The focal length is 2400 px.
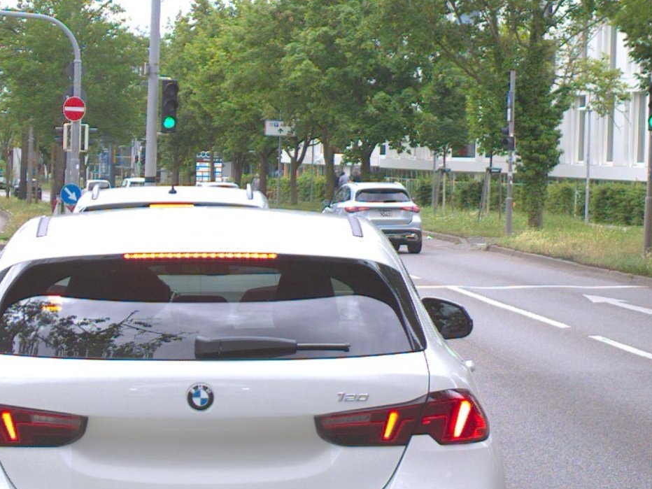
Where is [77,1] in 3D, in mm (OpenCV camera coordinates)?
(-6890, -6683, 66178)

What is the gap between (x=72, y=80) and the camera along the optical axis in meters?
64.5

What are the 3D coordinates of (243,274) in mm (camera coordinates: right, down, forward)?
(-235, 84, 6797)

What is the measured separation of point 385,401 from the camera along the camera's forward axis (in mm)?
6539

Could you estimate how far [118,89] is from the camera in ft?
212

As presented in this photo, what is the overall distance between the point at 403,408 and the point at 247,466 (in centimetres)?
46

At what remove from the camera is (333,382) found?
650cm

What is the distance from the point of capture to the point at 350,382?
6505mm

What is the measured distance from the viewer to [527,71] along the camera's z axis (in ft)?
212

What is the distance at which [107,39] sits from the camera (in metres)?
65.5

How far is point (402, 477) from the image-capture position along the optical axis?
6.54 m

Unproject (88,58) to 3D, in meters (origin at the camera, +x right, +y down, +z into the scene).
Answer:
(-6.45, -5.02, 64.88)

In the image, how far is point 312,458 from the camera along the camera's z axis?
21.3 ft
